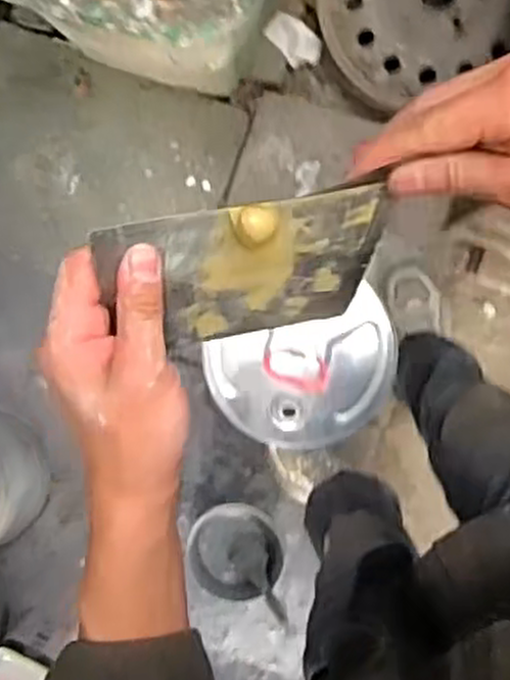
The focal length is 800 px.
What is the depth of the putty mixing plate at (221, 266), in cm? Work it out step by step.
Opposite edges: (99, 286), (381, 233)
Real size ≈ 13.6 cm
Apparent size = √((381 − 99)² + (286 − 233)²) = 287 px
Distance = focal length × real size ÷ apparent size = 800 × 13.6 ÷ 287 = 37.9 cm
